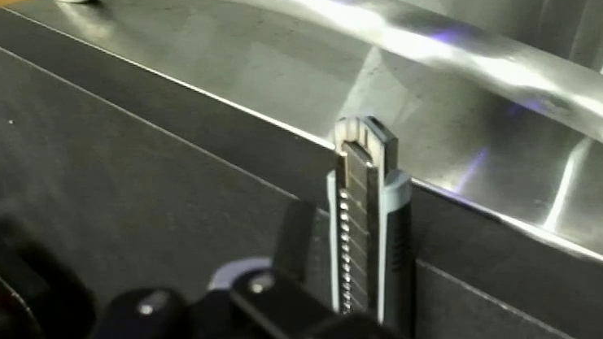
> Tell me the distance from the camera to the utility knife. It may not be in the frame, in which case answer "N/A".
Close to 21.2 centimeters.
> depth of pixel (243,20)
Maybe 45.3 centimeters.
